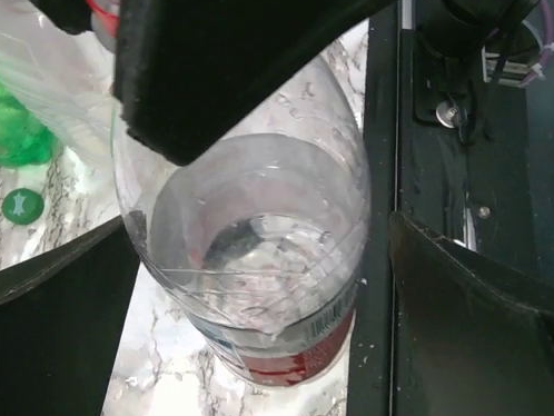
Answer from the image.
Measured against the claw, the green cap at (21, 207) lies left.
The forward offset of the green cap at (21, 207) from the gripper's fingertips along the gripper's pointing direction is 12.3cm.
